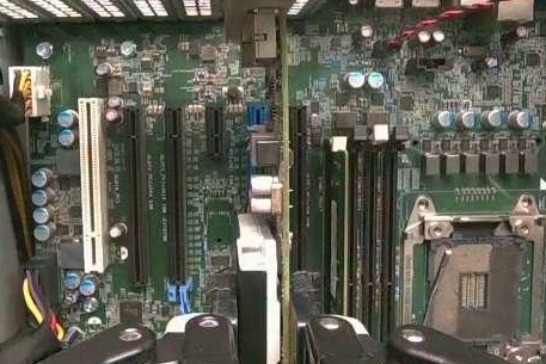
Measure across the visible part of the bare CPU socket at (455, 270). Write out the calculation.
Physical size: about 7.6 cm
Endpoints: (404, 270), (543, 270)
Size in the image = 543 - 404 = 139 px
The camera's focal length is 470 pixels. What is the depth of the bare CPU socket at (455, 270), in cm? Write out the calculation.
Distance from the camera = focal length * physical size / size in the image = 470 * 7.6 / 139 = 25.7 cm
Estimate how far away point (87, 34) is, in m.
0.235
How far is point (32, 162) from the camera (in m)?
0.239
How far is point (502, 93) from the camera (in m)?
0.243
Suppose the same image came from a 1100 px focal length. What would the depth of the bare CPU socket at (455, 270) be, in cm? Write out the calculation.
Distance from the camera = focal length * physical size / size in the image = 1100 * 7.6 / 139 = 60.1 cm
